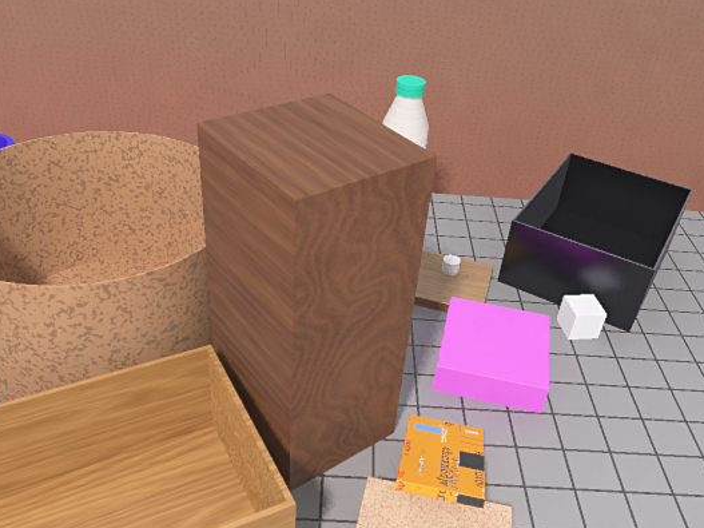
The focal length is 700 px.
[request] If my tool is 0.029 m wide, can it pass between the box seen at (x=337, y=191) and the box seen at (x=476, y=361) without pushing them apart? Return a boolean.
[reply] True
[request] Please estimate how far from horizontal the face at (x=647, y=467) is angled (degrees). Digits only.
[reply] 0
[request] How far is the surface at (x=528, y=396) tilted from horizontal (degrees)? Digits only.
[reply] 90
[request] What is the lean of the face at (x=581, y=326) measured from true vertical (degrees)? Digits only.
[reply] 0
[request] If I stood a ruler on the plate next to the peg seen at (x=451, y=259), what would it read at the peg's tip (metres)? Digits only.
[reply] 0.013
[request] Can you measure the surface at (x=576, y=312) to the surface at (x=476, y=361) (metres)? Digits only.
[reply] 0.127
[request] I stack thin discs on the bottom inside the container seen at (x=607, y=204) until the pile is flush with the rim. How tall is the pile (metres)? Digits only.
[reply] 0.072
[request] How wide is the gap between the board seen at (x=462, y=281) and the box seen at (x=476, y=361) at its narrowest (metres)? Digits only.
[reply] 0.009
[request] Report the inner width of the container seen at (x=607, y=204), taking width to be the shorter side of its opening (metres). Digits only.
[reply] 0.134
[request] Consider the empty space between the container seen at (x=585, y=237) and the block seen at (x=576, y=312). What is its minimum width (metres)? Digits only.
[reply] 0.005
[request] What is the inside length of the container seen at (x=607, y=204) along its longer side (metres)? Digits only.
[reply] 0.184
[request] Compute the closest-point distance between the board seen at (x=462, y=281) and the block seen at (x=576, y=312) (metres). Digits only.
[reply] 0.071
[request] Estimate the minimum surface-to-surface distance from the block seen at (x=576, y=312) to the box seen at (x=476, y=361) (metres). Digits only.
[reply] 0.025
